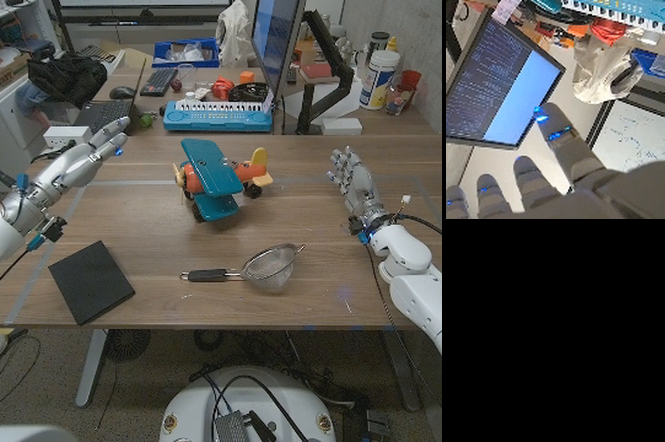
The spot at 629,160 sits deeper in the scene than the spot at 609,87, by 41.2 cm.
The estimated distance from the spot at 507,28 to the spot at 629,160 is 138.3 cm.
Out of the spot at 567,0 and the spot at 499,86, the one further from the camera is the spot at 499,86.
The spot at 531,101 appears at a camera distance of 127.0 cm.
